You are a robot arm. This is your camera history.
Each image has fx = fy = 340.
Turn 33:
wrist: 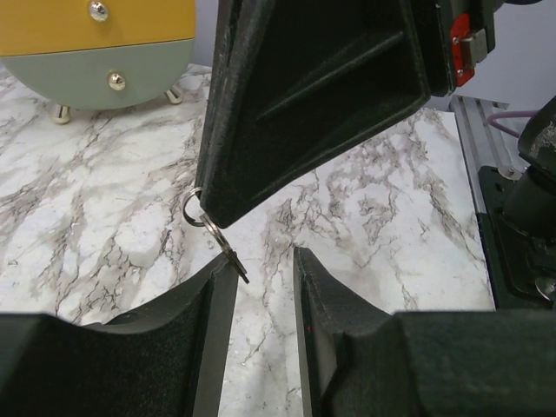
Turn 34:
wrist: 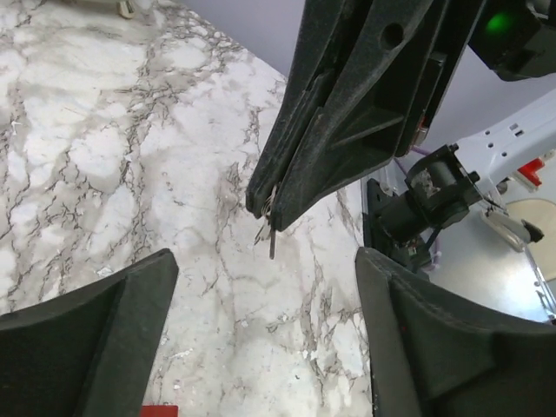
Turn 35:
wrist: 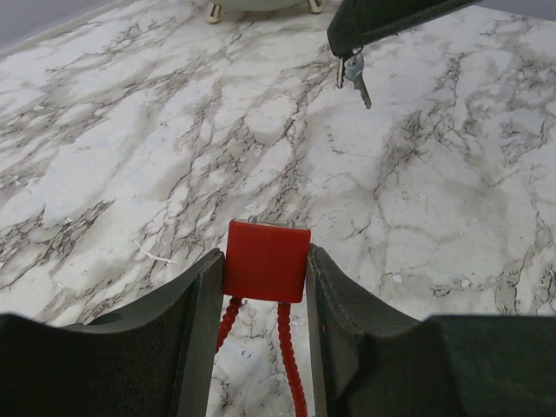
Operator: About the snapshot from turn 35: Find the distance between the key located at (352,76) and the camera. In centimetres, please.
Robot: approx. 16.7 cm
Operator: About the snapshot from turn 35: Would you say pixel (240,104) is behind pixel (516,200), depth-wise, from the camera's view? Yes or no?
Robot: yes
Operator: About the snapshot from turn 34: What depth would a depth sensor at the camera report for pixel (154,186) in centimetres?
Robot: approx. 33.0 cm
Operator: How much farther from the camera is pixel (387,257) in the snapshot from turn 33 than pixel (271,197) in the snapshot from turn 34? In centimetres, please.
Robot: 19.9 cm
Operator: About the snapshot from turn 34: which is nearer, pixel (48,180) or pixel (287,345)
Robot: pixel (48,180)
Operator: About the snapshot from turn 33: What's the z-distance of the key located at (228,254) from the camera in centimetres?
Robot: approx. 13.2 cm
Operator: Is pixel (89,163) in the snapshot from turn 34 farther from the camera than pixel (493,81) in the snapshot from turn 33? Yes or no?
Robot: no
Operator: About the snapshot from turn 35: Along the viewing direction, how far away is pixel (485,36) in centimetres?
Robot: approx. 44.5 cm
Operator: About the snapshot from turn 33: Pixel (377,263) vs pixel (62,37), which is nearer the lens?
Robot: pixel (377,263)
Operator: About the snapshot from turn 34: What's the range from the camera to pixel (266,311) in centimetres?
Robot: approx. 32.3 cm
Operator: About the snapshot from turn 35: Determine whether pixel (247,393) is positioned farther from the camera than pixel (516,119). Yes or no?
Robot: no
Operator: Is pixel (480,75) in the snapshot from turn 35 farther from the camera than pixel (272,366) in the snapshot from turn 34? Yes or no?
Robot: yes
